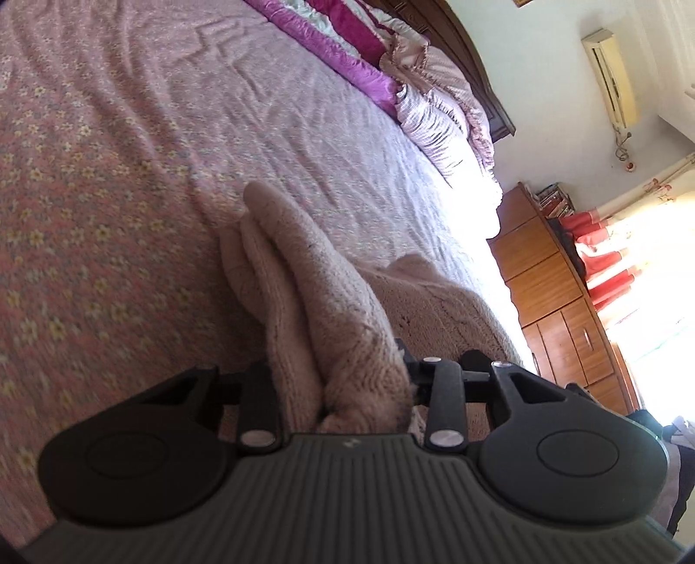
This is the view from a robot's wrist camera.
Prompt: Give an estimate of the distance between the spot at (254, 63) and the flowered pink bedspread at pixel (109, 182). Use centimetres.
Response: Roughly 46.5 centimetres in a straight line.

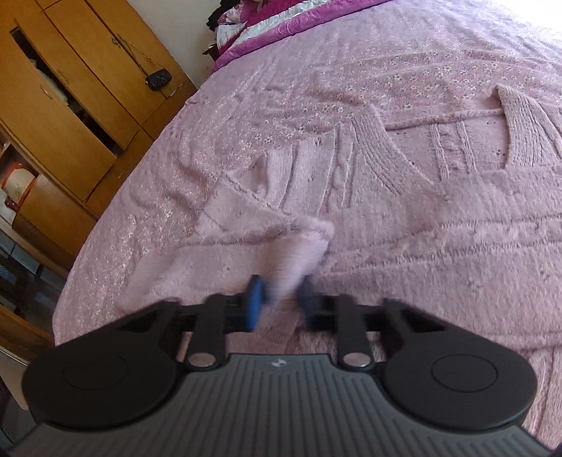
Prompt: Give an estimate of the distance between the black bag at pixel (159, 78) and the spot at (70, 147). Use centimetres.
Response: Roughly 107.2 centimetres in a straight line.

